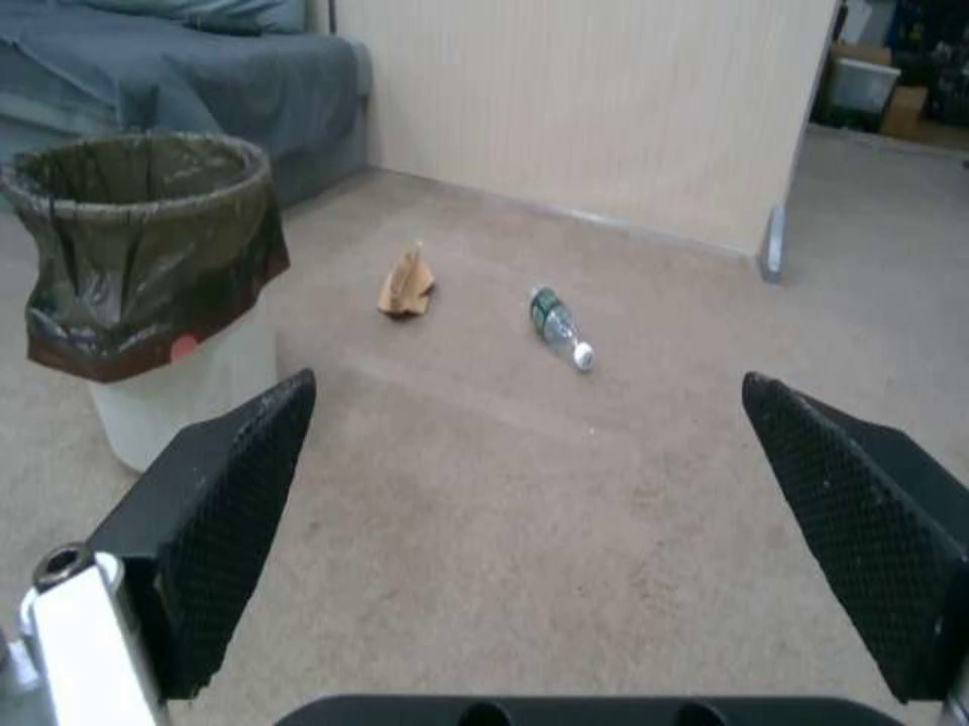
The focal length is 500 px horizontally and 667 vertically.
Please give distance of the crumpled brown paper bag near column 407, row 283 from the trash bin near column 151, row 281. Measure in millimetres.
521 mm
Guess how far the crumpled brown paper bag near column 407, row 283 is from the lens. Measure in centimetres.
95.3 cm
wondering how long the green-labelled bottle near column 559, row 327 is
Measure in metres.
0.153 m
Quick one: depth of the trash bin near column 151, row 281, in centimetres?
46.0 cm
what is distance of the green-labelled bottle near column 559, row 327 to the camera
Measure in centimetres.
84.2 cm
